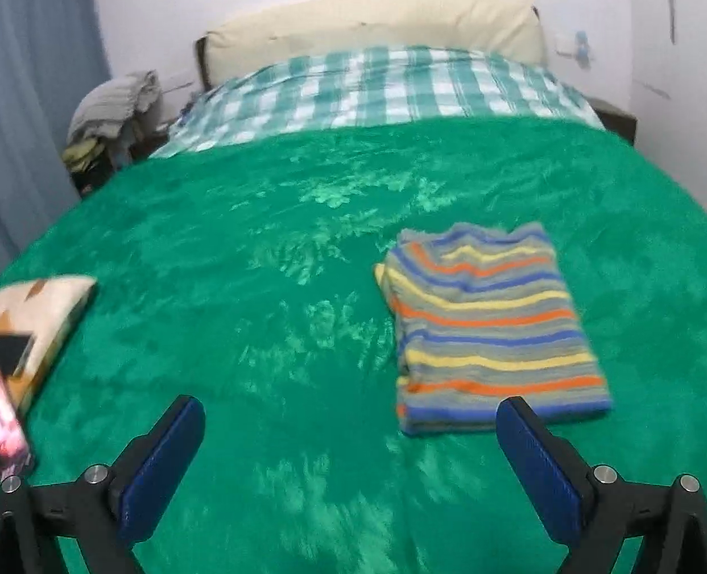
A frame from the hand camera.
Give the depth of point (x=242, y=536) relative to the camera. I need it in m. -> About 0.206 meters from the camera.
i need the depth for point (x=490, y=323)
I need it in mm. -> About 331 millimeters from the camera.
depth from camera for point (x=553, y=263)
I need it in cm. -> It's 38.1 centimeters away.
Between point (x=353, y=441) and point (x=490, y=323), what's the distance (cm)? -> Roughly 17.5 centimeters in a straight line.
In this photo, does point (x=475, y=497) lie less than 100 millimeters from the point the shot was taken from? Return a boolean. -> false
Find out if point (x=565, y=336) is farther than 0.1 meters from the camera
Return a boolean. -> true
